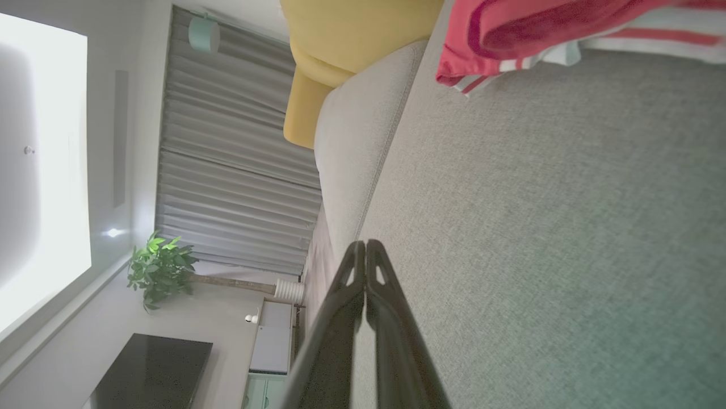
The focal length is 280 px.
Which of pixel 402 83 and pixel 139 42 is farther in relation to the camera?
pixel 139 42

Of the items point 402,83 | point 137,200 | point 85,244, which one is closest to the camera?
point 402,83

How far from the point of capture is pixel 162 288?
116.03 inches

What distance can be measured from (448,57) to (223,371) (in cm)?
309.0

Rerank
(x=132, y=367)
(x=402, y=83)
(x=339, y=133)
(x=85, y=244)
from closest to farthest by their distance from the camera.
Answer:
1. (x=402, y=83)
2. (x=339, y=133)
3. (x=132, y=367)
4. (x=85, y=244)

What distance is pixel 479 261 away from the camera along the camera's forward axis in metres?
0.167

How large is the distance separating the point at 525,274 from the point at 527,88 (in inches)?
4.36

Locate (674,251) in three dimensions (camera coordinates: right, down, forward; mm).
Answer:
(107, 16, 90)

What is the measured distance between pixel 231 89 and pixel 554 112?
12.352 feet

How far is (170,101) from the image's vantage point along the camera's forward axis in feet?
10.580

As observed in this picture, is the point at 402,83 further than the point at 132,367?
No

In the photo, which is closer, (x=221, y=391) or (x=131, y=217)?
(x=221, y=391)

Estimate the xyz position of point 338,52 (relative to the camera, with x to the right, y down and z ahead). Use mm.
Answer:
(-94, -572, 1100)

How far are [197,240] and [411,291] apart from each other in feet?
13.809

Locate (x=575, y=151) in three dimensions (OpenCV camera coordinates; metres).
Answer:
(0.100, -0.025, 0.132)

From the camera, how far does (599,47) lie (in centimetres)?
11.7

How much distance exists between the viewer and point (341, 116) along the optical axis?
107.8 cm

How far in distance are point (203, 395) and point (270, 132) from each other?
2.827 meters

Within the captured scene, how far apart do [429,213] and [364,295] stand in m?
0.166

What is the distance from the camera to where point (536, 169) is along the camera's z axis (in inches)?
5.87

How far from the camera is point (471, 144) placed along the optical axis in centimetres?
20.6

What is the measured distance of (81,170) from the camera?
99.80 inches

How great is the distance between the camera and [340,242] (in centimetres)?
69.1
